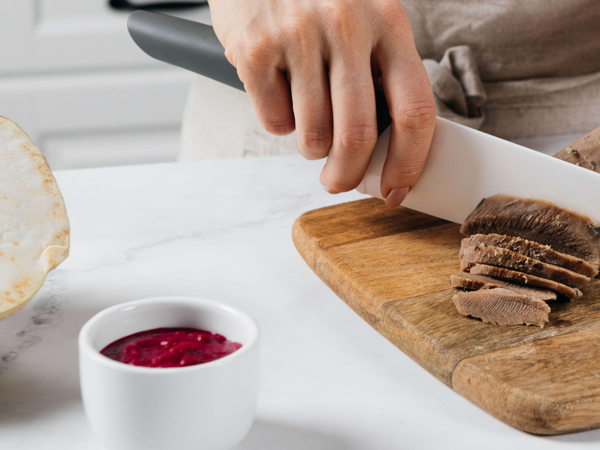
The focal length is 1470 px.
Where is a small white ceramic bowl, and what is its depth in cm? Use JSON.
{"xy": [169, 394], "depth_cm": 51.4}
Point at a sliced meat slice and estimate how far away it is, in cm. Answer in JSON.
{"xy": [541, 226], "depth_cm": 67.6}
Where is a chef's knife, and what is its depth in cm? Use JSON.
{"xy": [469, 162], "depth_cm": 68.5}
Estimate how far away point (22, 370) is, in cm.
59.2
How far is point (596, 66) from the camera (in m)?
0.873
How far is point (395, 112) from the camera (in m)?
0.653
